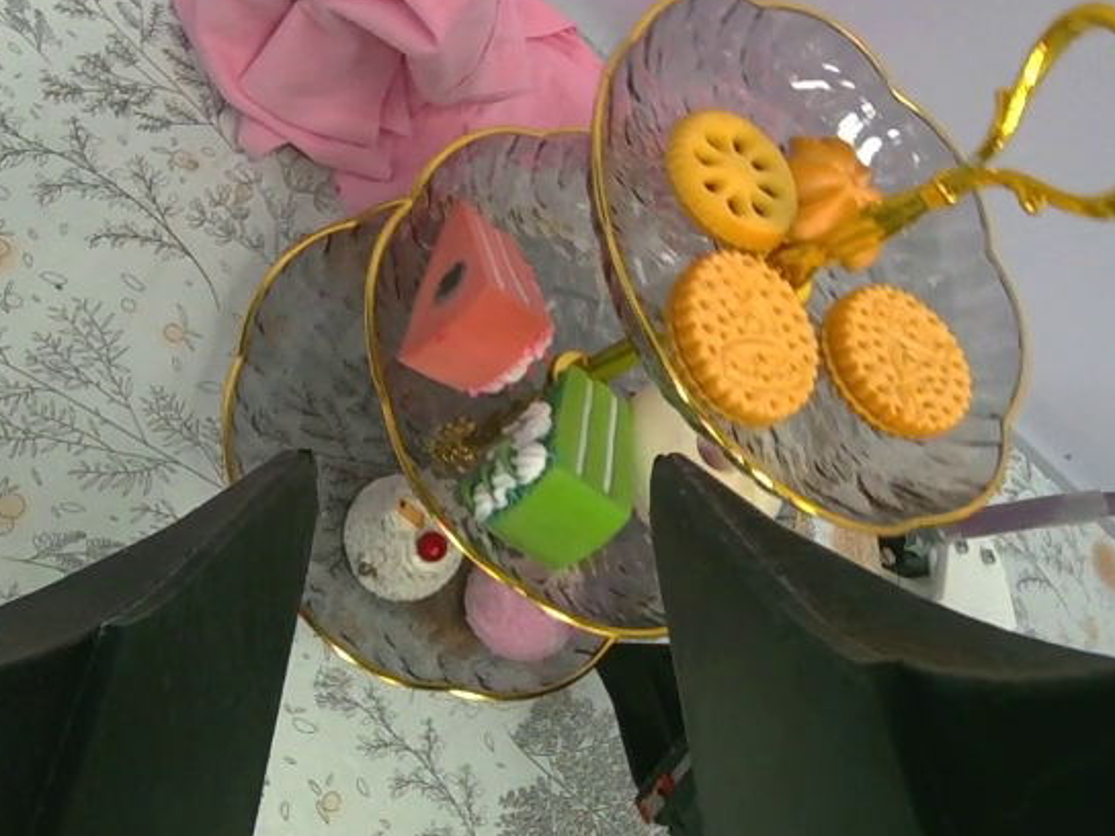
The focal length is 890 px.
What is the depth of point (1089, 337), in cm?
61.3
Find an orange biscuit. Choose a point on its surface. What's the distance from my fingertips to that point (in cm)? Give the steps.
Where the fingertips would meet: pixel (485, 469), depth ≈ 14.9 cm
Orange biscuit: pixel (894, 357), depth ≈ 24.9 cm
Forward = object depth - fingertip depth = 24.9 - 14.9 = 10.0 cm
Right of the fingertips ≈ 11.4 cm
Down from the fingertips ≈ -1.9 cm
Straight-line distance = √(forward² + right² + down²) = √(10.0² + 11.4² + (-1.9)²) = 15.3 cm
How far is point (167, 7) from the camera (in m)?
0.45
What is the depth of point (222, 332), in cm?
40.3
